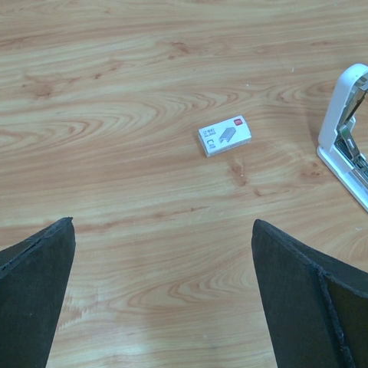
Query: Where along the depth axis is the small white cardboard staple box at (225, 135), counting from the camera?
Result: 379 mm
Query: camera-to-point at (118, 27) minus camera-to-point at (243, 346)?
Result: 100 mm
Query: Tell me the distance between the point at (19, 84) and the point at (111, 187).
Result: 179 mm
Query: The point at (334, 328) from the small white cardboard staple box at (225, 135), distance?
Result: 313 mm
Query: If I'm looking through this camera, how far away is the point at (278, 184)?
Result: 385 mm
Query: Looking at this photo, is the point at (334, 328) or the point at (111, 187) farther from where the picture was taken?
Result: the point at (111, 187)
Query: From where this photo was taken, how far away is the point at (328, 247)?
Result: 368 mm
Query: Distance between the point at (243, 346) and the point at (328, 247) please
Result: 141 mm
